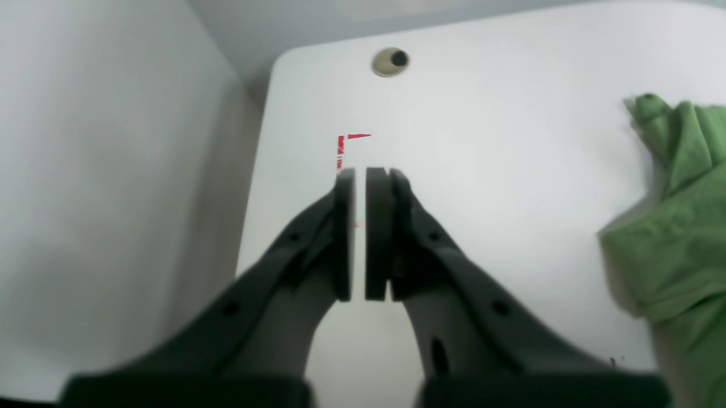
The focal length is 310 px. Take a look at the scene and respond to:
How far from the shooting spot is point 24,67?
0.348 m

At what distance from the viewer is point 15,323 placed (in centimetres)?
32.3

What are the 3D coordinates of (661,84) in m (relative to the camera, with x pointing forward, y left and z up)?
(0.410, -0.396, 0.166)

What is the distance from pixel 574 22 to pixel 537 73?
0.122 meters

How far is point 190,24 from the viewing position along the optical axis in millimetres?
589

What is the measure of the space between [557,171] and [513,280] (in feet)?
0.512

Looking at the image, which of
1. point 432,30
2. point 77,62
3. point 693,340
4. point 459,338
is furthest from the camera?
point 432,30

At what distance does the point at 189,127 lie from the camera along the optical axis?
570 millimetres

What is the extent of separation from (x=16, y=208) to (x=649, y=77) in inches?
31.59

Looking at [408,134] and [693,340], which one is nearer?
[693,340]

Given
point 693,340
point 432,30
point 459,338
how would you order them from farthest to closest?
1. point 432,30
2. point 693,340
3. point 459,338

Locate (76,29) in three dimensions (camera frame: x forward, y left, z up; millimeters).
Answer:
(404, 392, 239)

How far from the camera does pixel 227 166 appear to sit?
0.651 m

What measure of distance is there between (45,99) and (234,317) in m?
0.501

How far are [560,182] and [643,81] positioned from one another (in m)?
0.198

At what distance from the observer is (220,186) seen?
2.063 feet

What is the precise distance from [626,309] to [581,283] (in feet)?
0.152

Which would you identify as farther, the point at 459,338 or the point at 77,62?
the point at 77,62

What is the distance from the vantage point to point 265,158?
504mm

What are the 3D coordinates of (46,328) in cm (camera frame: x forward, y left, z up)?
(35.0, 37.5, -14.1)

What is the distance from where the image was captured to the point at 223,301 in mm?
65

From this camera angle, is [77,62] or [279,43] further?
[279,43]

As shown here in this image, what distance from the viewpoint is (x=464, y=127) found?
451 millimetres
